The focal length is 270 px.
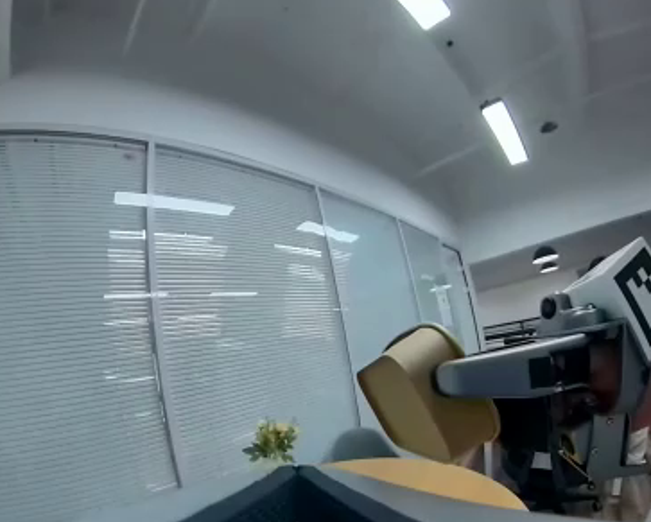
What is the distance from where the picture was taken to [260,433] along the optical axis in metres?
0.690

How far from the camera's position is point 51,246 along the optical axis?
2.374 feet

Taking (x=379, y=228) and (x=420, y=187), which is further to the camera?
(x=420, y=187)

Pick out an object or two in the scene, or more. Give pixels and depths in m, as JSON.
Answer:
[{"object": "container", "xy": [422, 393], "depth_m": 0.168}]

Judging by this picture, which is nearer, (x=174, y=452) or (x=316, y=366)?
(x=174, y=452)

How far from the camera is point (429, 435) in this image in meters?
0.168

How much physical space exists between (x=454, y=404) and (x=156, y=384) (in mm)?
1036

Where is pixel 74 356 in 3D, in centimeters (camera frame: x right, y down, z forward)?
(-85.2, 27.2, 65.5)

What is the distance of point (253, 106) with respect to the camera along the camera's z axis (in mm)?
1804

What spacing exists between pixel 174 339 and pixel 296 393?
0.649 meters

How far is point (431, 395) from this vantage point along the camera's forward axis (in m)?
0.167

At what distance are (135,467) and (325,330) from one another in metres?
1.147

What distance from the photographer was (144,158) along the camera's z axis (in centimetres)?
112.9

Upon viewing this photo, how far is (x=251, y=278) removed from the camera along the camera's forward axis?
1.290 m

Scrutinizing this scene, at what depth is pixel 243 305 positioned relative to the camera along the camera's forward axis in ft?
3.945

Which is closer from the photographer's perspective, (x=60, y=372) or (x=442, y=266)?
(x=60, y=372)

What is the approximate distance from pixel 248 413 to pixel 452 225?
392.2 cm

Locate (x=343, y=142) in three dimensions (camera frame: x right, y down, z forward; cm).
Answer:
(16.7, -105.7, 245.3)
